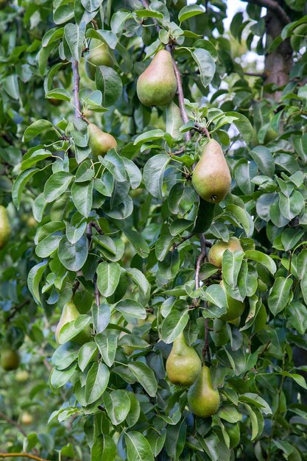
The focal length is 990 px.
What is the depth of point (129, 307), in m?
1.58
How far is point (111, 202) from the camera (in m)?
1.59
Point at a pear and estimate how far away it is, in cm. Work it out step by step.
Position in the image: (212, 174)
Opposite edges: (212, 139), (212, 202)
Size in the image = 202 - 139 = 63 px
Real size ≈ 9.6 cm
Depth = focal length · real size / size in the image = 990 · 9.6 / 63 = 150.9 cm
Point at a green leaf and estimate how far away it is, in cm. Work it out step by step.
Position in the image: (155, 174)
Opposite edges: (152, 194), (159, 154)
Size in the image = √((159 - 152)² + (194 - 154)²) = 41 px
Real size ≈ 6.5 cm
Depth = focal length · real size / size in the image = 990 · 6.5 / 41 = 157.0 cm
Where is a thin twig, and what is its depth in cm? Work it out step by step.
Position in the image: (180, 96)
Opposite edges: (171, 46), (188, 141)
Size in the image = √((188 - 171)² + (141 - 46)²) = 97 px
Real size ≈ 16.2 cm
Depth = focal length · real size / size in the image = 990 · 16.2 / 97 = 165.3 cm
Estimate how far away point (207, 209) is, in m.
1.58
